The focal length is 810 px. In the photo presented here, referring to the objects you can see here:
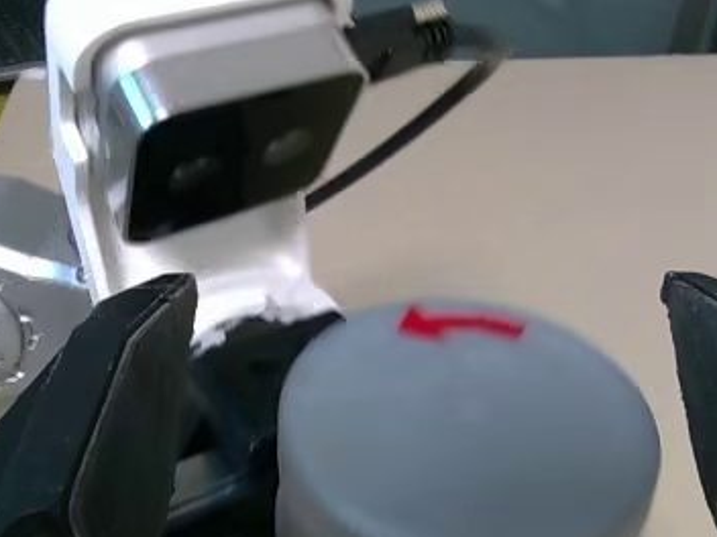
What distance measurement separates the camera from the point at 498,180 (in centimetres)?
52.5

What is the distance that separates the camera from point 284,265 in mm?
173

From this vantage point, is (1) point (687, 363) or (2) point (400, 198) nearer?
(1) point (687, 363)

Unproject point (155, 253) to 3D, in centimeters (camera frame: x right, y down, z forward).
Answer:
(-3.9, -0.3, 15.6)

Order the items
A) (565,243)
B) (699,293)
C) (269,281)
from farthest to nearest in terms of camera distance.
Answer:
(565,243) → (269,281) → (699,293)

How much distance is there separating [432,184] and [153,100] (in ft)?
1.33

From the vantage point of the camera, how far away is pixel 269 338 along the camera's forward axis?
159 millimetres

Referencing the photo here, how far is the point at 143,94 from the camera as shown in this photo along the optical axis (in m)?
0.12

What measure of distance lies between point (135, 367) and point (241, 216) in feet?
0.22

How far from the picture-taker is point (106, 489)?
81 millimetres

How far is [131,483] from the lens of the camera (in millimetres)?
89

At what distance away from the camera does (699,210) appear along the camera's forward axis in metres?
0.49

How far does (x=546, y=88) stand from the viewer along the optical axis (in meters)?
0.66

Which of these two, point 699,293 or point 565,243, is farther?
point 565,243

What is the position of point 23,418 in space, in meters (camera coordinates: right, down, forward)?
(-0.035, 0.015, 0.084)

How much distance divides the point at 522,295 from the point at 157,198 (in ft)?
1.01

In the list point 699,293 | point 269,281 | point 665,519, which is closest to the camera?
point 699,293

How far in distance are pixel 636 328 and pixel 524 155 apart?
194 mm

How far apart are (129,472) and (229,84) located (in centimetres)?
6.2

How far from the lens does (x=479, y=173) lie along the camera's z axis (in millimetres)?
530

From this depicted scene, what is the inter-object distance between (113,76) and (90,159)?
2.1cm

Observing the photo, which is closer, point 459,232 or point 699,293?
point 699,293

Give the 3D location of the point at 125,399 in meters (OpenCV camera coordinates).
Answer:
(-0.026, 0.014, 0.089)
